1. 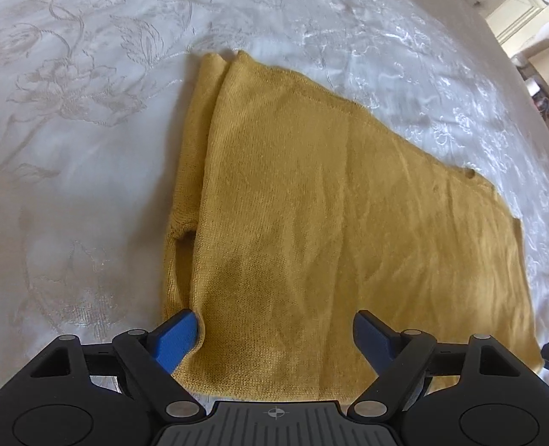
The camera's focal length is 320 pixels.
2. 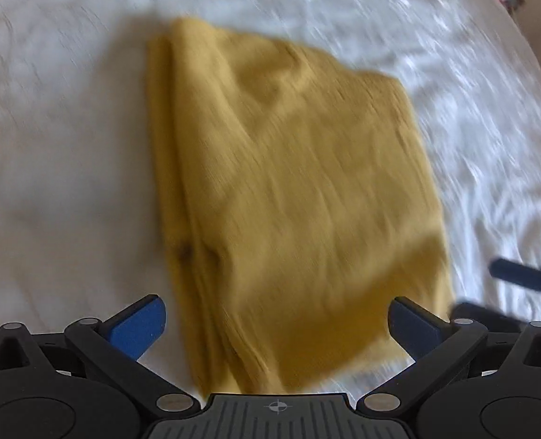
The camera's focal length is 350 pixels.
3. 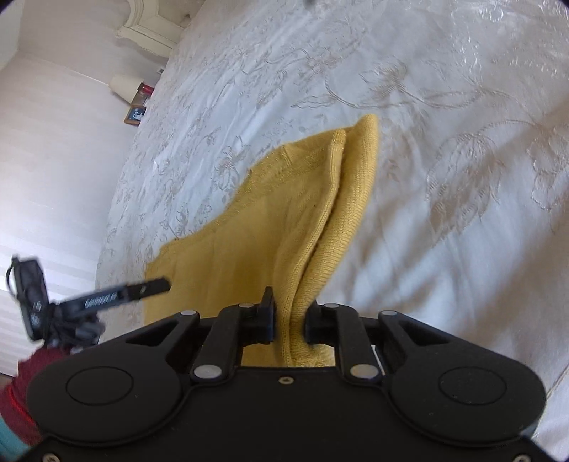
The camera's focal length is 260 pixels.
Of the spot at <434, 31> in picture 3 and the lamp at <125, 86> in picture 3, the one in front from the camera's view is the spot at <434, 31> in picture 3.
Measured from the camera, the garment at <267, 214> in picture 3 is 21.1 cm away.
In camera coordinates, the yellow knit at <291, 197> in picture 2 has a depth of 19.7 cm.
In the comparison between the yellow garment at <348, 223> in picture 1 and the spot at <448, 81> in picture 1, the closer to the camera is the yellow garment at <348, 223> in picture 1.
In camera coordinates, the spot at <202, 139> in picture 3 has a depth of 38.9 cm.
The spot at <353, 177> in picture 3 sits 12.7 cm from the camera.
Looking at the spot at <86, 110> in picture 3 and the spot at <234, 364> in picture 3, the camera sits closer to the spot at <234, 364> in picture 3.
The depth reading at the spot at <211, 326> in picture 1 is 14.2 cm.
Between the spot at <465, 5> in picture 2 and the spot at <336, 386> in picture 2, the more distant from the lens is the spot at <465, 5> in picture 2.
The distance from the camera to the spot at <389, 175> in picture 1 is 24.6 cm.
